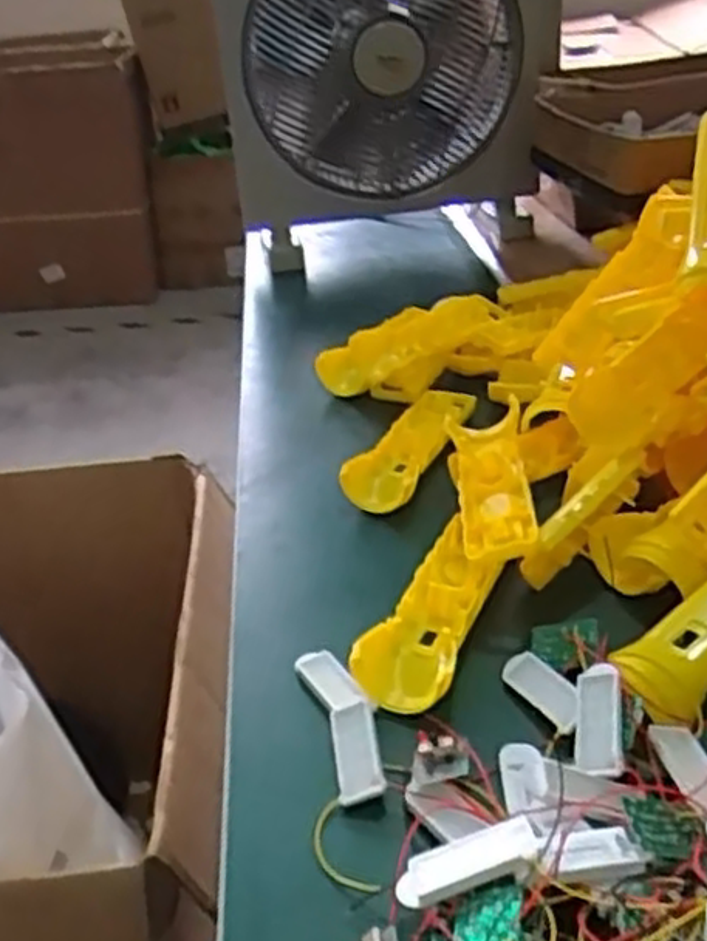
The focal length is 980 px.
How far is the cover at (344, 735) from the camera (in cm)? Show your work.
Edge pixels: (321, 650), (371, 801)
True size ≈ 7.9 cm
Size in pixels = sqrt((371 - 321)^2 + (801 - 650)^2) = 159 px
Distance = focal length * true size / size in pixels = 980 * 7.9 / 159 = 48.7 cm
